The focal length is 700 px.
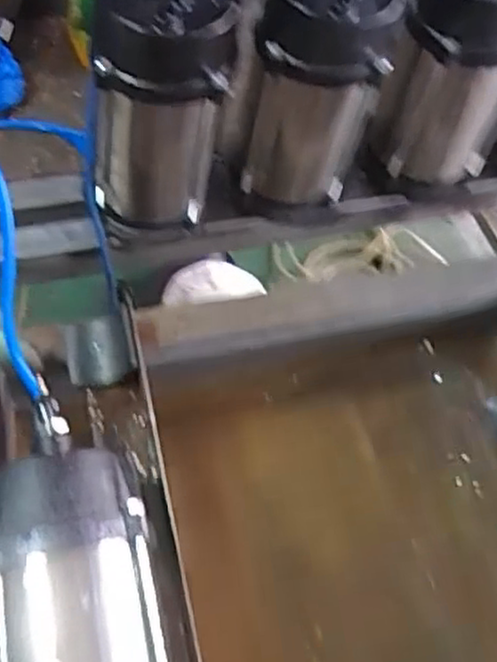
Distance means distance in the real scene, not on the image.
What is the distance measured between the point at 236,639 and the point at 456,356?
1.204ft

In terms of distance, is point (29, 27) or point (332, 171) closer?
point (332, 171)

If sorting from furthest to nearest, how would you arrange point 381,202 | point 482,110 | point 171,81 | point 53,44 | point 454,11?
point 53,44
point 381,202
point 482,110
point 454,11
point 171,81

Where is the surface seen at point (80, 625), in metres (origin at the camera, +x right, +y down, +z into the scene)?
(-0.098, 0.167, 0.432)

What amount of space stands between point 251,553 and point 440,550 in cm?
20.1

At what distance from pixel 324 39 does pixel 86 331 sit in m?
0.33

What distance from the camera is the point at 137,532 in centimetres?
47.2

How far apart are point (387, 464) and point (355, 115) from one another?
384 mm

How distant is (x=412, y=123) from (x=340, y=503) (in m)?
0.41

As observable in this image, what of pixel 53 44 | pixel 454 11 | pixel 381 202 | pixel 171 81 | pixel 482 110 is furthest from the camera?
pixel 53 44

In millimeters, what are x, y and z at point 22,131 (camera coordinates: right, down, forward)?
(-252, -224, 746)

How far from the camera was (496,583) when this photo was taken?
77.5 cm

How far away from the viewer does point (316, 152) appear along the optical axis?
686 mm

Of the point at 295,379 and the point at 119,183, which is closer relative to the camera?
the point at 119,183

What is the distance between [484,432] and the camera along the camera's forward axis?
0.78m

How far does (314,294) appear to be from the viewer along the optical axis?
664 millimetres

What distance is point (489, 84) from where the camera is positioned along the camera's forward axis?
0.63m

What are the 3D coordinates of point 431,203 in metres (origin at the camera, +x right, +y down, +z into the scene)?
(0.208, -0.148, 0.784)

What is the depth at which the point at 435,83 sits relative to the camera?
62.9cm

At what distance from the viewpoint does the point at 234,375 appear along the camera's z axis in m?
0.75

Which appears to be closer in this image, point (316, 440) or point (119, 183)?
point (119, 183)

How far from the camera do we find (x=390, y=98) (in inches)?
27.45

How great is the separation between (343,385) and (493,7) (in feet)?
1.35
